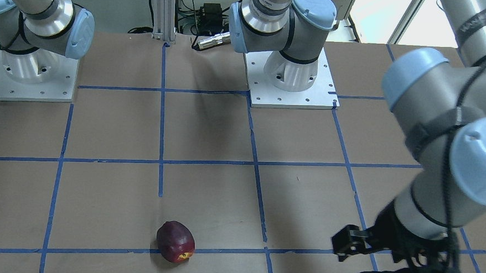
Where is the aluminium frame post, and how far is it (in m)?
(164, 2), 1.088 m
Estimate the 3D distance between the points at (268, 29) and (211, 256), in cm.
53.8
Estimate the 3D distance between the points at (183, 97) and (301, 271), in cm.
56.8
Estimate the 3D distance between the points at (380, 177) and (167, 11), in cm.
74.3
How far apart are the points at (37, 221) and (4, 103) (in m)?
0.386
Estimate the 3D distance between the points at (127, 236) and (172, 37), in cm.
66.4
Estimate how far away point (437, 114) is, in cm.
41.2
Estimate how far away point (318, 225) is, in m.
0.902
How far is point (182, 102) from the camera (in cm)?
107.4
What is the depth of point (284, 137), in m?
1.031
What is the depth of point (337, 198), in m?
0.941
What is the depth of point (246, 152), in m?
0.994
